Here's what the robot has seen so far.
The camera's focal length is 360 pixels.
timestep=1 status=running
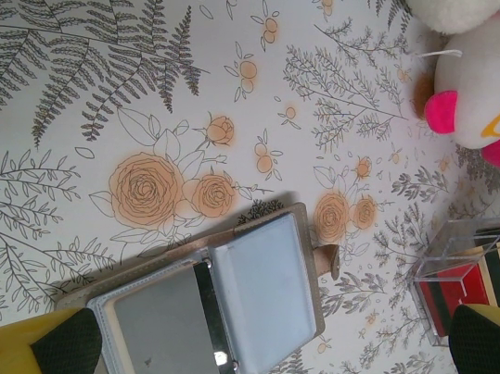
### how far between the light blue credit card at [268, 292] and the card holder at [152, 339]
roughly 8cm

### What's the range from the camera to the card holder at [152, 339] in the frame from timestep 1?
roughly 19cm

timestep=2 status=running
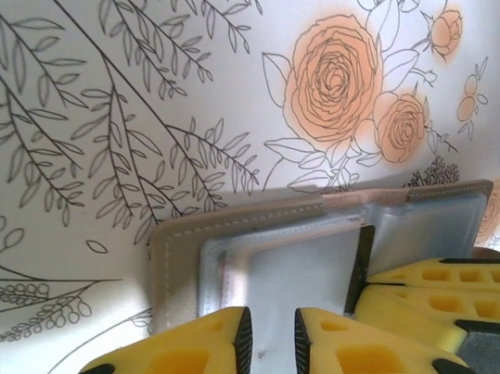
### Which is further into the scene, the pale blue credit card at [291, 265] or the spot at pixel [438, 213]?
the spot at pixel [438, 213]

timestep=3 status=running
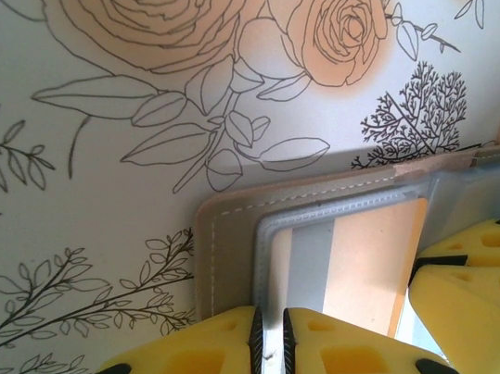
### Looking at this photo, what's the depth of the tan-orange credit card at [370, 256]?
roughly 11cm

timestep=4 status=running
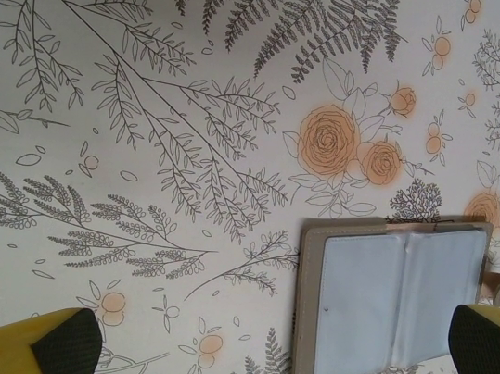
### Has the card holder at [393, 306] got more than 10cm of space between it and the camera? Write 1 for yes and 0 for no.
1

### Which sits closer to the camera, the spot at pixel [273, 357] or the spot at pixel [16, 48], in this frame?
the spot at pixel [16, 48]

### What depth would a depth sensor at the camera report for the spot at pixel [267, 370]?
roughly 21cm

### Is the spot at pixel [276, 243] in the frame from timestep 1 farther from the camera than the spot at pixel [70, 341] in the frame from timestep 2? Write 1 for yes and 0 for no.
1

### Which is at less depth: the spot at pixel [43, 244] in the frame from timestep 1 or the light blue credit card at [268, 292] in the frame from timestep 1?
the spot at pixel [43, 244] in the frame from timestep 1

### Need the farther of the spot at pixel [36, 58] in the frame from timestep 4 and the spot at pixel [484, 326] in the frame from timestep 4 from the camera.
the spot at pixel [36, 58] in the frame from timestep 4

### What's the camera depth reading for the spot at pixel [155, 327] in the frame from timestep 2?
roughly 11cm

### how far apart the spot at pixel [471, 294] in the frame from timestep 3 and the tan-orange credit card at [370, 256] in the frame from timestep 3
roughly 3cm

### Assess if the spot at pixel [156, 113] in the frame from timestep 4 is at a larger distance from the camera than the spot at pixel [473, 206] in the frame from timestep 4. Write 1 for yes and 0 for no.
0

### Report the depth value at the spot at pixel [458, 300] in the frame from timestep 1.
roughly 33cm

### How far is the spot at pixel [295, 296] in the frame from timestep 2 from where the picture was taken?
roughly 12cm

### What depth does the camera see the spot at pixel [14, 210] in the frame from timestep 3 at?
roughly 6cm

